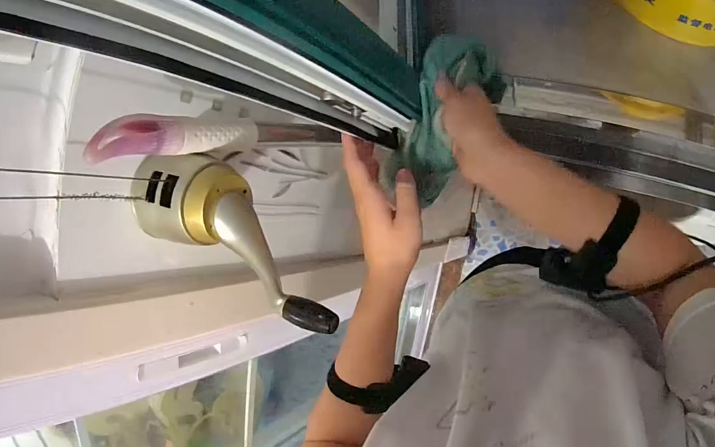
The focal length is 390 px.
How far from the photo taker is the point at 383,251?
13.39 inches

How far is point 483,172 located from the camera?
0.325 metres

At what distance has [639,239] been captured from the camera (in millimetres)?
258

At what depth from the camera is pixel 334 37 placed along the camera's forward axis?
0.233m

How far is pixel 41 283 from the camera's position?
0.224 metres

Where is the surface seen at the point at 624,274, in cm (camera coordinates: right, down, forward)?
(22.7, 4.3, 27.1)

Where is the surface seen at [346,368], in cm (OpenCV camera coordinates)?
(-1.1, 14.2, 36.4)

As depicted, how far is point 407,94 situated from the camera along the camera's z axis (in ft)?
1.160

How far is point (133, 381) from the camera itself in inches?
14.60

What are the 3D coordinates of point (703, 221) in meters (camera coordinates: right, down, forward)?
(0.880, -0.005, 0.695)

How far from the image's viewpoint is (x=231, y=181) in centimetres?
28.3

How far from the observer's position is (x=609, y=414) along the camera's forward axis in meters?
0.168
